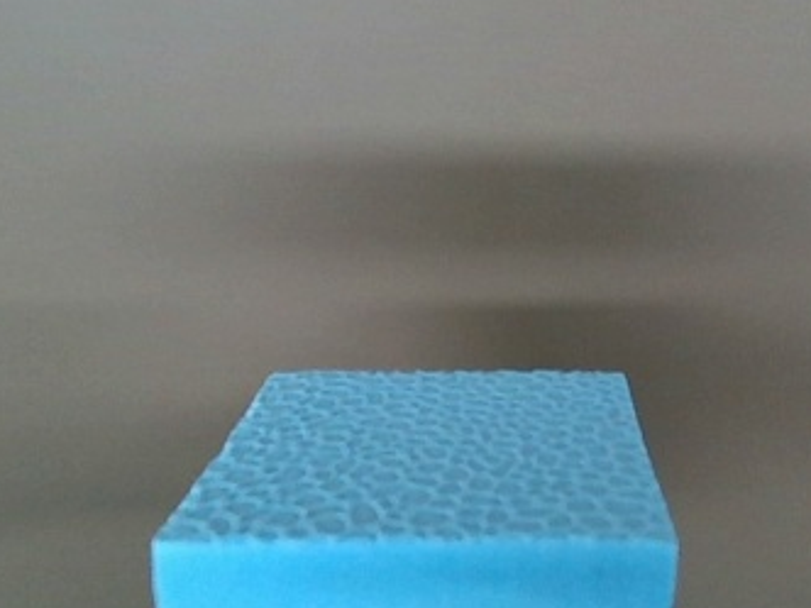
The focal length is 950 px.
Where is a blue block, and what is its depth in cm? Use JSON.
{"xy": [387, 526], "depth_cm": 11.4}
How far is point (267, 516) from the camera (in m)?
0.115
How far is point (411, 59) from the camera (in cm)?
27.7
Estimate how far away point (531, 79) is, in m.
0.281
